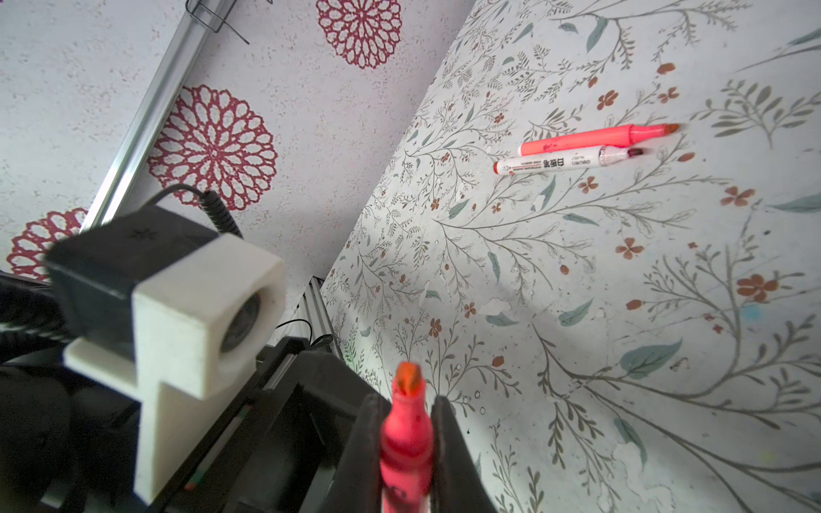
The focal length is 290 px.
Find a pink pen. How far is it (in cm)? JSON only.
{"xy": [406, 462], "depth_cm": 6.5}
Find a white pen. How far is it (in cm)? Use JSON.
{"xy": [597, 155], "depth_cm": 22.0}
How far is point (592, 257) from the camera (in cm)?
20.6
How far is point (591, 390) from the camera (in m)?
0.176
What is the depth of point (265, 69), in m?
0.520
